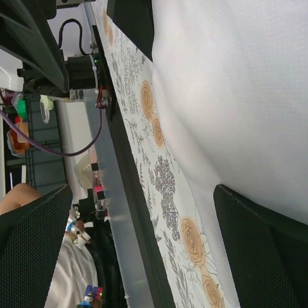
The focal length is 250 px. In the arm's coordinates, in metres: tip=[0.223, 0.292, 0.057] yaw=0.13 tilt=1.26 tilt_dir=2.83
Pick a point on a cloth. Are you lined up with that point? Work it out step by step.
Cloth: at (260, 96)
Spot straight below the gripper: (194, 179)
Offset right in the image: about 0.046 m
Offset up in the image: about 0.062 m
Image right, in the arm's axes = (cos(yaw), sin(yaw)) = (cos(0.13), sin(0.13)) = (0.992, 0.130)
Image up, in the arm's axes = (-sin(yaw), cos(yaw)) = (-0.130, 0.992)
Move = offset right * image right + offset up * image up = 0.046 * (0.992, 0.130) + 0.062 * (-0.130, 0.992) = (0.038, 0.067) m
Goal = tip + move = (0.223, 0.292) + (0.038, 0.067) = (0.261, 0.359) m
Length of the move = sqrt(0.038^2 + 0.067^2) = 0.077 m
Lined up (within 0.02 m)? 0.077 >= 0.02, so no
